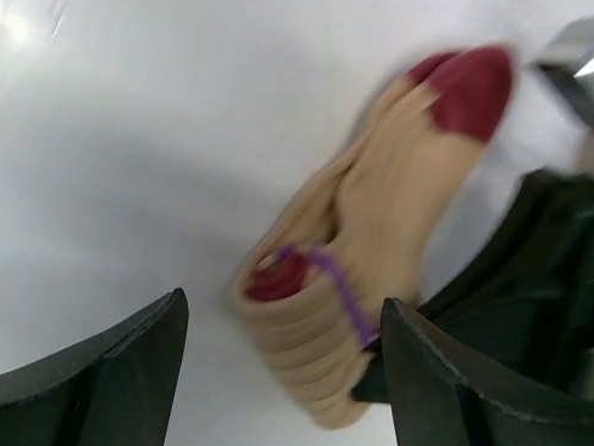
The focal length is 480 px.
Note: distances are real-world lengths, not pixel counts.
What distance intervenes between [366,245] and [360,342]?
43mm

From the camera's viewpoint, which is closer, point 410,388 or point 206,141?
point 410,388

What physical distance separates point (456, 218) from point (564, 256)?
98 millimetres

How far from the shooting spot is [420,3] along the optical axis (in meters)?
0.222

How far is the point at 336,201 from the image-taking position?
21.5 cm

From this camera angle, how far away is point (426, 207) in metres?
0.238

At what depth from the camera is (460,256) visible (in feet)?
0.894

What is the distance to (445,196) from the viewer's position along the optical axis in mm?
244

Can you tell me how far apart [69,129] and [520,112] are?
234mm

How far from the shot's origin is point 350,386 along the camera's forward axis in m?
0.203

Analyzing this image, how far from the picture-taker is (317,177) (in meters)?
0.214

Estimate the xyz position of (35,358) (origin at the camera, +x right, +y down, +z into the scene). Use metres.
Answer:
(-0.096, 0.050, 0.172)

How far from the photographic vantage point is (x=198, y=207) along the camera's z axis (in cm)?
19.1

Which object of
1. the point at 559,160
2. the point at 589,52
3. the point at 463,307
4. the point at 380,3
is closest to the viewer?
the point at 589,52

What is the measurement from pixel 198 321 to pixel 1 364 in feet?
0.238

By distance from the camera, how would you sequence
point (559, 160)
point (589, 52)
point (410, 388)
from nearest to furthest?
point (410, 388)
point (589, 52)
point (559, 160)

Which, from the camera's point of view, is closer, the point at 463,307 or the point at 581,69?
the point at 581,69

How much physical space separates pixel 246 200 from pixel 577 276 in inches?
5.10

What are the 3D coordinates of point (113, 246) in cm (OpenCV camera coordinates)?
(-6.9, 0.9, 17.8)

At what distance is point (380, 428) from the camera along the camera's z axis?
270mm

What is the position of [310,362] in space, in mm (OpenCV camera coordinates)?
(6, 59, 198)

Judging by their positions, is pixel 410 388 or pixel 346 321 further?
pixel 346 321

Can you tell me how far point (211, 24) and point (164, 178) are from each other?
0.196ft
